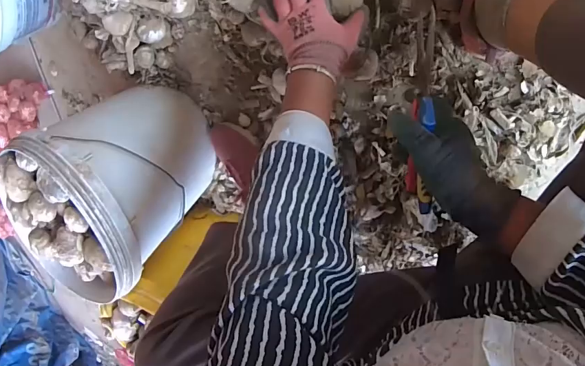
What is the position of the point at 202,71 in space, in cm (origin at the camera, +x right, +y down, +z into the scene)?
(-17.5, -20.6, 77.5)

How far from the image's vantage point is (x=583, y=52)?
0.28 metres

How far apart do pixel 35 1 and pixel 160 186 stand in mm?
492

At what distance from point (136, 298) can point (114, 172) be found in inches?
9.27

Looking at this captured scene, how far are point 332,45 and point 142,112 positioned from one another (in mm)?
355

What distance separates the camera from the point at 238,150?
77.9 centimetres

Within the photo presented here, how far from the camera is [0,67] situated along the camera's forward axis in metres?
1.03

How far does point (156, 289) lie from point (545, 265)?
2.023 feet

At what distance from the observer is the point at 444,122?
1.300 ft

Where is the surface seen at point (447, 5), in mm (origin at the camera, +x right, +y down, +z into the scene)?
(215, -241, 519)

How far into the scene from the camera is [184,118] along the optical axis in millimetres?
771

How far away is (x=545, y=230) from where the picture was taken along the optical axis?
317 mm

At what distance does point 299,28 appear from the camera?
510 millimetres

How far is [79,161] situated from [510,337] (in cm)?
55.7

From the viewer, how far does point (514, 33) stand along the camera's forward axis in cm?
39.9

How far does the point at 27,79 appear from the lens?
970mm

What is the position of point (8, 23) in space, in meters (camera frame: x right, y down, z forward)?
(-0.587, -0.277, 0.670)
